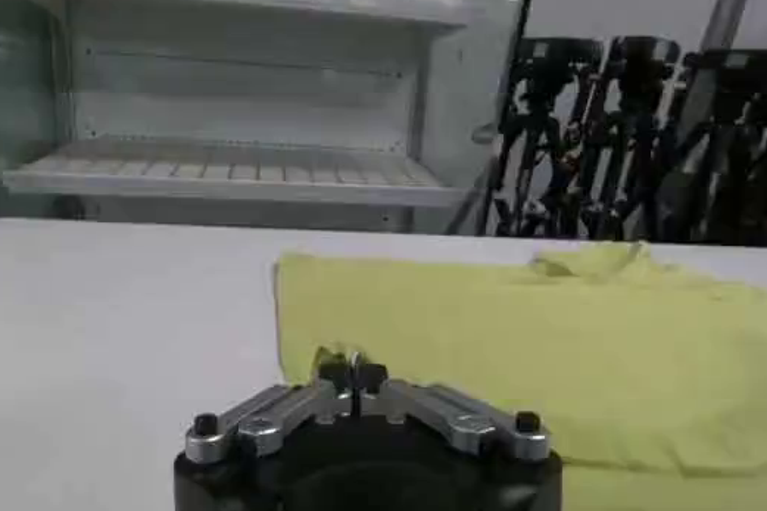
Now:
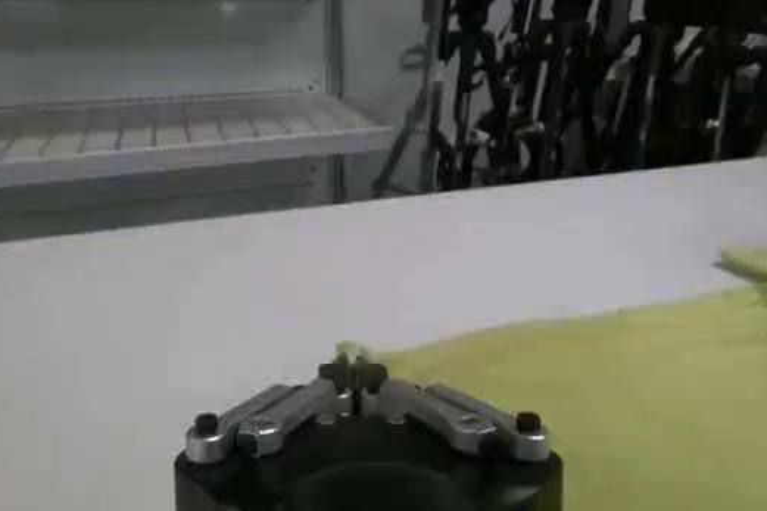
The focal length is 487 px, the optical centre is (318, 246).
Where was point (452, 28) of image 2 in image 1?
[522, 112]
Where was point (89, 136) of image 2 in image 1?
[208, 166]
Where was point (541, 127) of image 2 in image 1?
[600, 207]
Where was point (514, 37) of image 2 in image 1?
[575, 125]
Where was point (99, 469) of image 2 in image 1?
[225, 340]
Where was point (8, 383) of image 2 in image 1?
[172, 296]
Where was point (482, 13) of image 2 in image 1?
[549, 102]
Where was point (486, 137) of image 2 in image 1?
[543, 209]
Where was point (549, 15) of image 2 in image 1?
[616, 108]
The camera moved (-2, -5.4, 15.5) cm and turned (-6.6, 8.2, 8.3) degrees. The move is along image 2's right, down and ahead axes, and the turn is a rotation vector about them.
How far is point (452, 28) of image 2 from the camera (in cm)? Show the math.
Same point in image 1: (522, 112)
Lens distortion: small
Corrected for the turn = (522, 112) rotated by (6.6, -8.2, -8.3) degrees = (426, 34)
Shift in x = 426 − 452 = -26 px
Pixels from centre = 426 − 318 = 108 px
Depth = (focal length × move right − pixels from centre × move ahead) / shift = (487 × (-2) − 108 × 15.5) / (-26) = (-974 − 1674) / (-26) = -2648 / (-26) = 101.8 cm
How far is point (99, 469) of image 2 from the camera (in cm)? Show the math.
Same point in image 1: (225, 340)
Lens distortion: small
Corrected for the turn = (225, 340) rotated by (6.6, -8.2, -8.3) degrees = (164, 303)
Shift in y = 303 − 469 = -166 px
Pixels from centre = 303 − 246 = 57 px
Depth = (focal length × move down − pixels from centre × move ahead) / shift = (487 × (-5.4) − 57 × 15.5) / (-166) = (-2629.8 − 883.5) / (-166) = -3513.3 / (-166) = 21.2 cm
